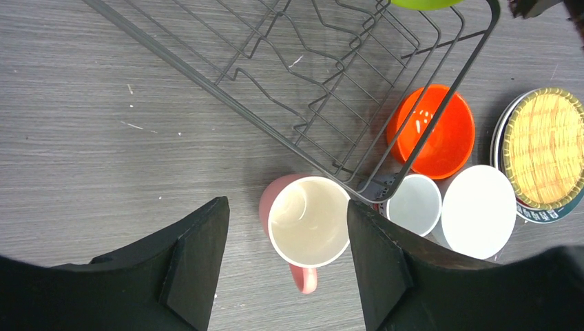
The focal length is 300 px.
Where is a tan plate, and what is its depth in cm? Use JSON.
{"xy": [544, 130], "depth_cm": 44.4}
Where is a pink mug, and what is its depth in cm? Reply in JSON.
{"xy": [305, 200], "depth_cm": 36.2}
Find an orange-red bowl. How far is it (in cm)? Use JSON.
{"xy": [445, 153], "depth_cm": 37.7}
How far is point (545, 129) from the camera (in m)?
0.444
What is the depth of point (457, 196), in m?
0.362
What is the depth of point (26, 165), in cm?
29.0
